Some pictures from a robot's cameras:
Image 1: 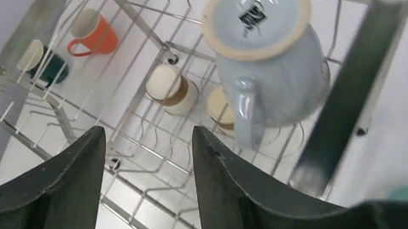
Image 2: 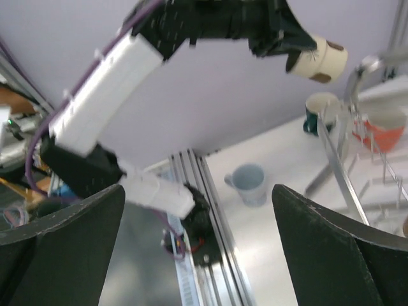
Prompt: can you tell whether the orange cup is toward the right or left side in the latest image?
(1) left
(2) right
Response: (2) right

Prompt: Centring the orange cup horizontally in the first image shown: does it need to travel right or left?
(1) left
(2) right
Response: (2) right

